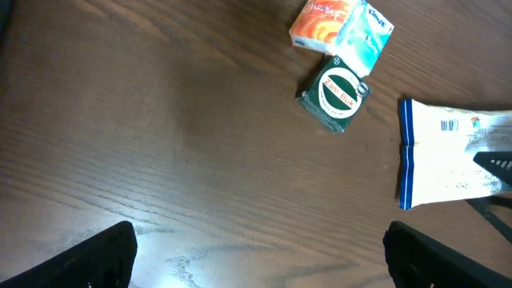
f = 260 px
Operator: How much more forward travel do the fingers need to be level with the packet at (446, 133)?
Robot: 24.5 centimetres
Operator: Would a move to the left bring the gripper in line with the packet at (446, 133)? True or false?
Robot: false
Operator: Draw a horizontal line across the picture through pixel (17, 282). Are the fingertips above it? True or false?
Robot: true
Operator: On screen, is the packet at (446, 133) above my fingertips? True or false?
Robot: true
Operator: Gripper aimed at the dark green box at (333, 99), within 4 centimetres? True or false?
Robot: false
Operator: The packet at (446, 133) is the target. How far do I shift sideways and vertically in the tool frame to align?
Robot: right by 25.2 centimetres, then down by 6.5 centimetres
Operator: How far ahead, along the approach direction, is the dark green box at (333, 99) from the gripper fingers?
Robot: 20.7 centimetres
